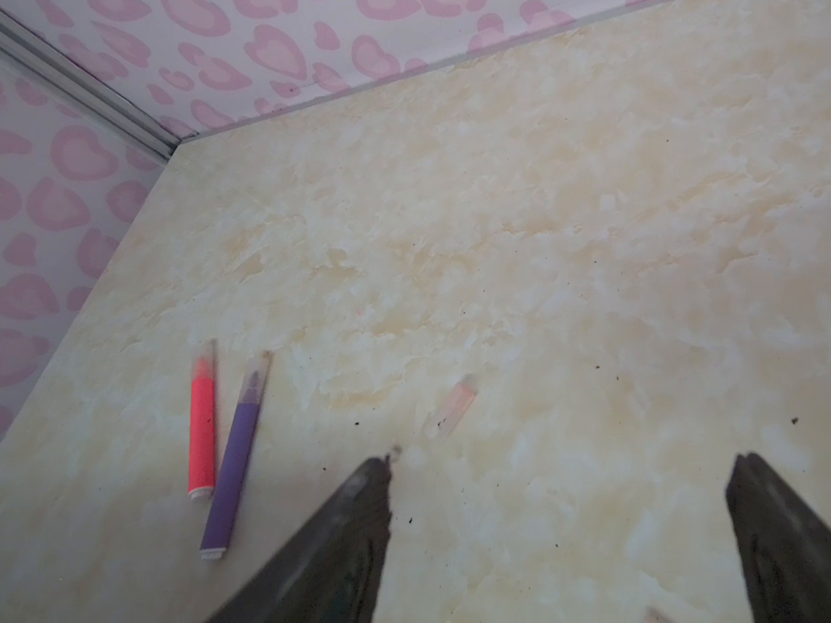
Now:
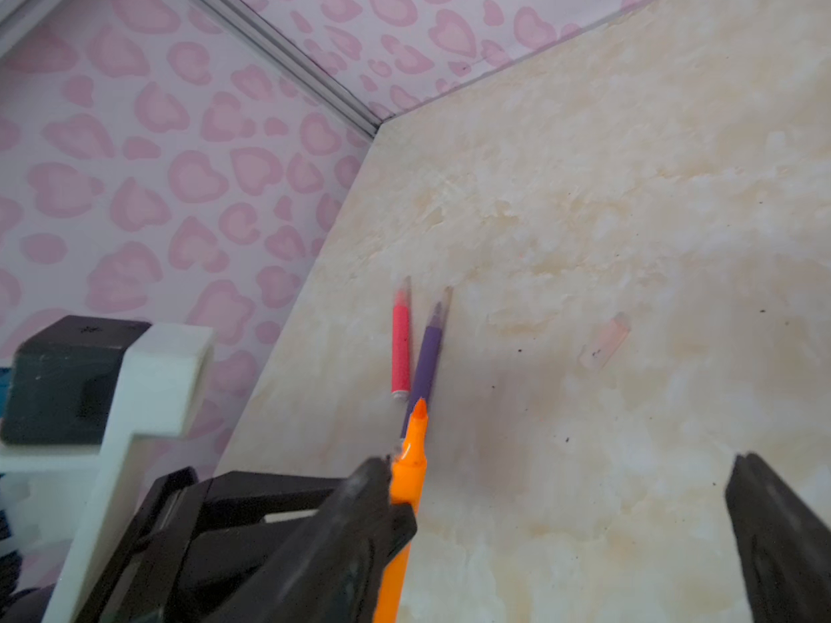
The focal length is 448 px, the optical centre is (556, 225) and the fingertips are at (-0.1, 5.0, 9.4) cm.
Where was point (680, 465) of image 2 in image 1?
[525, 531]
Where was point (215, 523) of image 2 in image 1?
out of view
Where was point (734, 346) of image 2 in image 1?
[573, 403]
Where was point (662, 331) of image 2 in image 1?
[508, 393]
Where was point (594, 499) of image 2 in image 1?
[440, 582]
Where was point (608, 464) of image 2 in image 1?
[454, 541]
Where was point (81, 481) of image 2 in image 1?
out of view
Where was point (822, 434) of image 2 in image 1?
[646, 482]
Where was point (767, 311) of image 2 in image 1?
[601, 367]
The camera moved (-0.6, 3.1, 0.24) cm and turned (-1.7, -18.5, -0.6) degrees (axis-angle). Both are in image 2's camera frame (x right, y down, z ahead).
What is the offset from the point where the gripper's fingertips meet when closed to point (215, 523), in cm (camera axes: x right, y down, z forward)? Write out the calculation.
Same point in image 1: out of view, so can't triangulate
Depth ≈ 18.3 cm
Right of the camera ≈ -14.0 cm
Down from the camera ≈ 11.4 cm
From the fingertips = (right, down, depth) - fingertips = (-14.0, 11.4, 18.3) - (-0.1, 5.0, 9.4) = (-13.9, 6.4, 8.9) cm
Between the fingers? no
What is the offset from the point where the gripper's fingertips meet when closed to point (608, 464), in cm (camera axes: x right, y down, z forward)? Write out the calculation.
Same point in image 1: (454, 541)
Lens distortion: small, but non-square pixels can throw off triangulation
Depth ≈ 27.7 cm
Right of the camera ≈ 3.2 cm
Down from the camera ≈ 13.8 cm
From the fingertips = (right, down, depth) - fingertips = (3.2, 13.8, 27.7) - (-0.1, 5.0, 9.4) = (3.3, 8.8, 18.3) cm
Between the fingers? no
